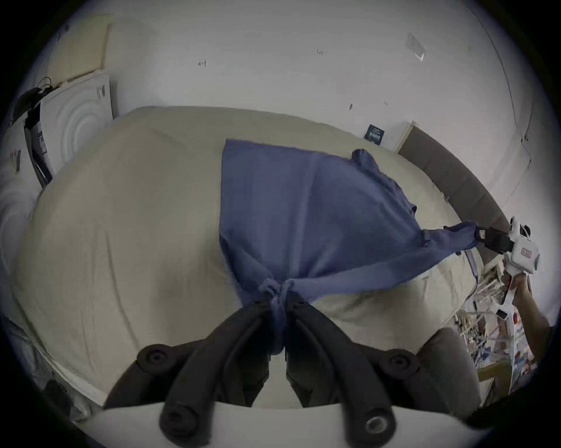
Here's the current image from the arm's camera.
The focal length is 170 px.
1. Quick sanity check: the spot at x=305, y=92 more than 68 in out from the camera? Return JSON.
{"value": false}
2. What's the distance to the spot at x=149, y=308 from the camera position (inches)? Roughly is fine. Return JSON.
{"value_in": 6}
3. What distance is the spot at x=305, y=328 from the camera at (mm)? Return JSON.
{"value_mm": 73}
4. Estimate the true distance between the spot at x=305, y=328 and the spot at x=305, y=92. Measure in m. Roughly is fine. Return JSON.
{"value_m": 1.13}
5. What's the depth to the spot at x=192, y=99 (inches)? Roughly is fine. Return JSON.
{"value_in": 28}
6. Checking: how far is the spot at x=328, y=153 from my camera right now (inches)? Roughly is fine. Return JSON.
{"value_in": 22}
